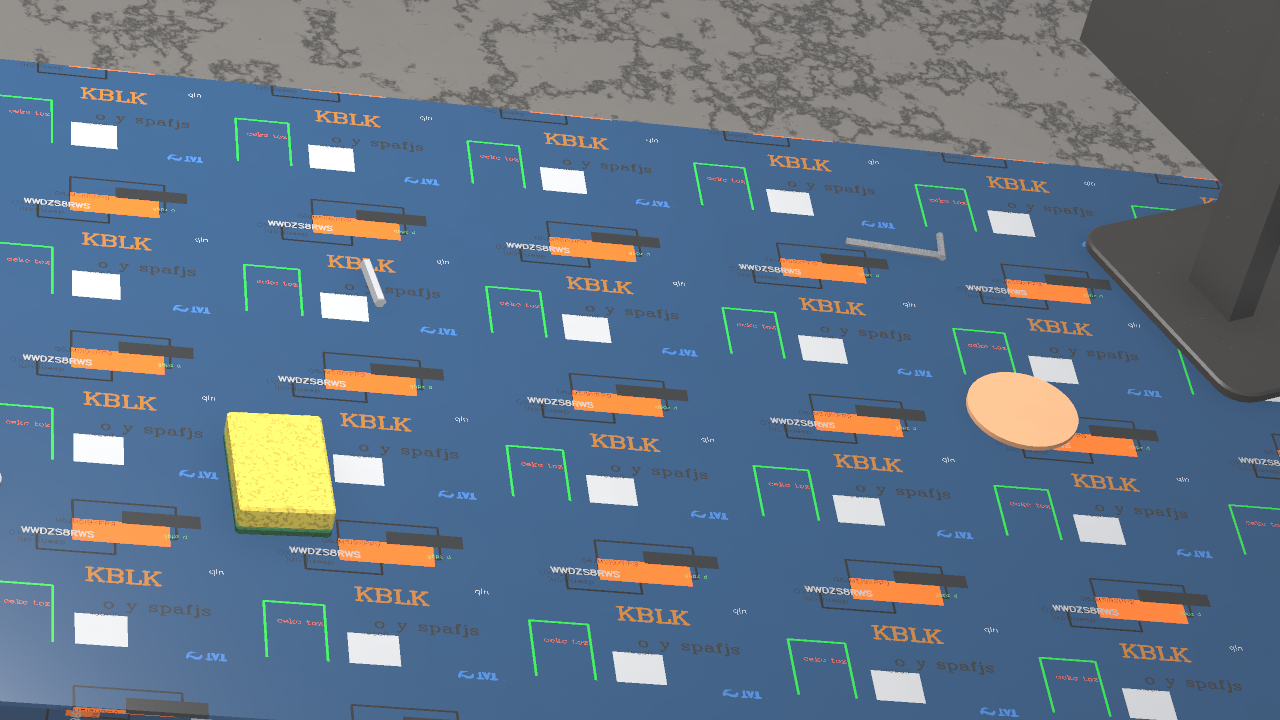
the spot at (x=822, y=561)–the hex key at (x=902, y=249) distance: 0.4 metres
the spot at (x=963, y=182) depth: 3.4 metres
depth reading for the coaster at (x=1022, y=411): 3.2 metres
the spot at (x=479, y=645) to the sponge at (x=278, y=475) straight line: 0.2 metres
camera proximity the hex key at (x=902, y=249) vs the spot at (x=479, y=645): the spot at (x=479, y=645)
